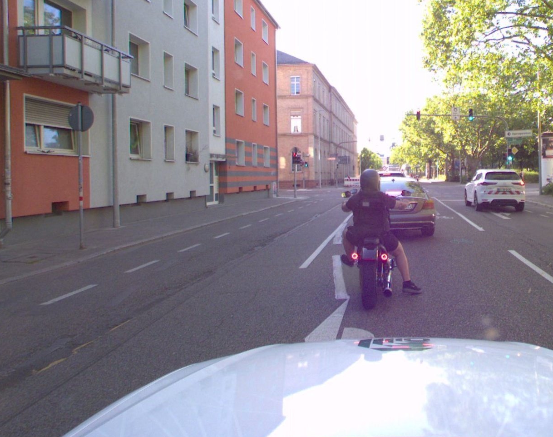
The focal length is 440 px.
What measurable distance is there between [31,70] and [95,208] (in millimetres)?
4352

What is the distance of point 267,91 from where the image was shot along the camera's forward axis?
99.0ft

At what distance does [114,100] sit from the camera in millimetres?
14516

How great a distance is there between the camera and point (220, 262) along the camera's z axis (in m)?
8.77

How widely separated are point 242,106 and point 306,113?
24.0 meters

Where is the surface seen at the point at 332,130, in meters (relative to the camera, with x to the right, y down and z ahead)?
(8.04, -12.06, 60.21)

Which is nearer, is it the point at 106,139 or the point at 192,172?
the point at 106,139

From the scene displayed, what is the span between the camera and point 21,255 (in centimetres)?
1069

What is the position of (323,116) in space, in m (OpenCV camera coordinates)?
(6.20, -12.78, 55.14)

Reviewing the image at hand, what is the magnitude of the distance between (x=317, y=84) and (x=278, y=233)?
41.4m

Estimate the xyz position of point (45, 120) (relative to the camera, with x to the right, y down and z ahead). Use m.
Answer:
(-5.57, -2.54, 12.80)

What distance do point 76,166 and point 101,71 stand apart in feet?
8.81

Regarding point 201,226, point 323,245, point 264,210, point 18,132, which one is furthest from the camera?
point 264,210

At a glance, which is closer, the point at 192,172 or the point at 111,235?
the point at 111,235

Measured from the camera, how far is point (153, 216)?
17457mm

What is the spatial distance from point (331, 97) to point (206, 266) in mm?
54848

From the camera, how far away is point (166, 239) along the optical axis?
13.0 meters

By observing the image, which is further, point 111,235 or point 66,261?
point 111,235

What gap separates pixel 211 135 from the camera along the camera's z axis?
21781mm

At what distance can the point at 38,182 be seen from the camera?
12238mm

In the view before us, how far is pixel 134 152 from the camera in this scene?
16.8m

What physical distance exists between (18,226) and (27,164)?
143 cm

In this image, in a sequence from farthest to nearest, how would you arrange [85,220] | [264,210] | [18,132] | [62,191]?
[264,210]
[85,220]
[62,191]
[18,132]
